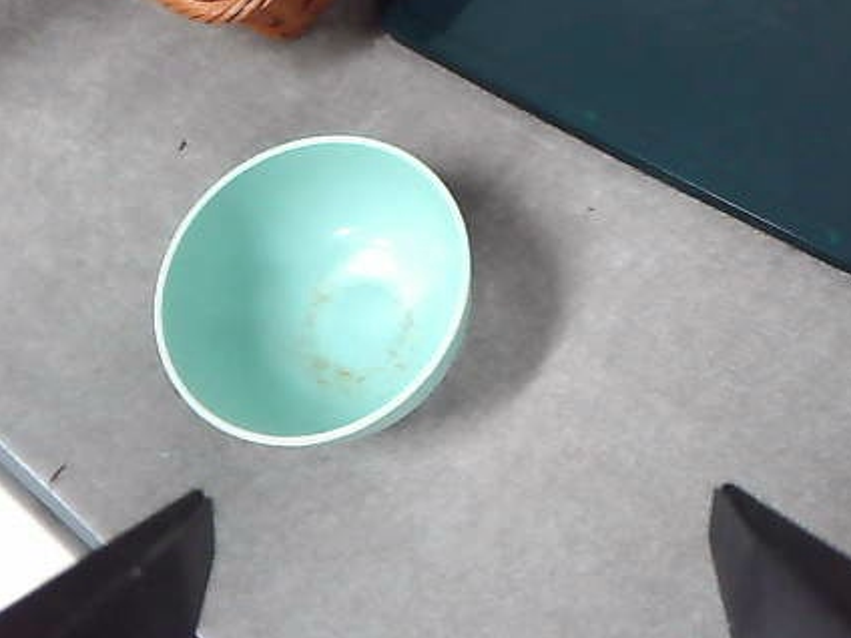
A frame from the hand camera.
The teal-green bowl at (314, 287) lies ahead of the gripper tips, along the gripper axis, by 249 millimeters.
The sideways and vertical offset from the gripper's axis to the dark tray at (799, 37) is 139 millimeters right and 38 millimeters up.
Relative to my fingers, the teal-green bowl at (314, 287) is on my left.
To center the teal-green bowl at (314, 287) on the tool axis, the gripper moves 62 millimeters left and 59 millimeters down.
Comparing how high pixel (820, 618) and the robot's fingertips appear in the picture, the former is lower.
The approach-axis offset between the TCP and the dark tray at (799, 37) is 284 millimeters.
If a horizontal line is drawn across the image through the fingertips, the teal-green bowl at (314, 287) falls above it.
